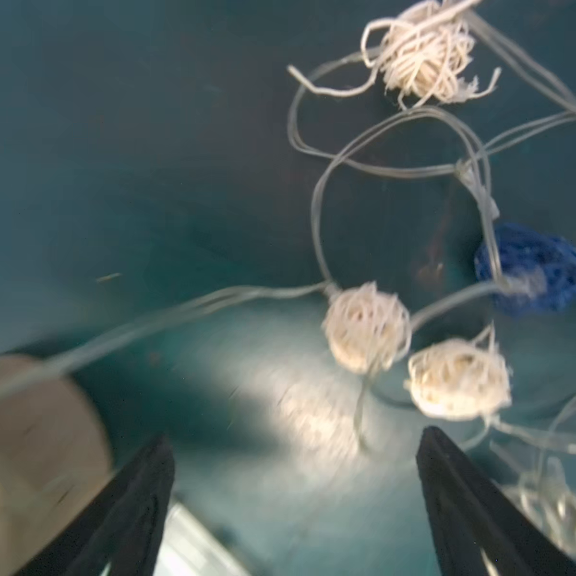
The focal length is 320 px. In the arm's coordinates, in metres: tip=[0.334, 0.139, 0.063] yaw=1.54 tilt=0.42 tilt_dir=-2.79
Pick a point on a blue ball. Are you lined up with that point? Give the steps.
Blue ball: at (529, 250)
Where the gripper would land: (319, 381)
Gap right in the image: about 0.078 m
Gap up in the image: about 0.056 m
Image right, in the arm's axes = (cos(yaw), sin(yaw)) = (cos(1.54), sin(1.54)) = (0.031, 1.000)
Image up, in the arm's axes = (-sin(yaw), cos(yaw)) = (-1.000, 0.031)
Move = gap right * image right + gap up * image up = 0.078 * (0.031, 1.000) + 0.056 * (-1.000, 0.031) = (-0.054, 0.080) m
Target = tip + move = (0.334, 0.139) + (-0.054, 0.080) = (0.280, 0.219) m
Distance to move = sqrt((-0.054)^2 + 0.080^2) = 0.097 m
Lined up (within 0.02 m)? 0.097 >= 0.02, so no
